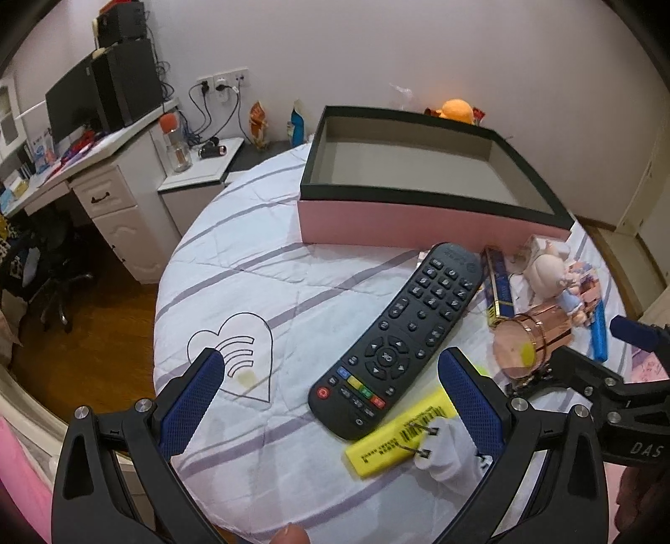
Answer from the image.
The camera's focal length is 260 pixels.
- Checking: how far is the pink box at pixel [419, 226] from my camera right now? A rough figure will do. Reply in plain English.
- The camera is 20 centimetres from the pink box at pixel [419, 226].
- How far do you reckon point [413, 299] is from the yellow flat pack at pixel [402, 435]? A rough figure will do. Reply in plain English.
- 9 centimetres
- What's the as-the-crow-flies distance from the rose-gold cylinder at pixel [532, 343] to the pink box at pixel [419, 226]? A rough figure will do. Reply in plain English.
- Approximately 13 centimetres.
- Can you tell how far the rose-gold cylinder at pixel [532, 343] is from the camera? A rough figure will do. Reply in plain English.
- I'd say 12 centimetres.
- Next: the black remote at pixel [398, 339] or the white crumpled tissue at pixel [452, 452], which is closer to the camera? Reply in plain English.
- Should be the white crumpled tissue.
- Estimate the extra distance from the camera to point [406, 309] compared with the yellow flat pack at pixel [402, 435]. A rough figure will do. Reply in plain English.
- Estimated 4 centimetres.
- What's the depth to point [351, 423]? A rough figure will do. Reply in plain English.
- About 13 centimetres.
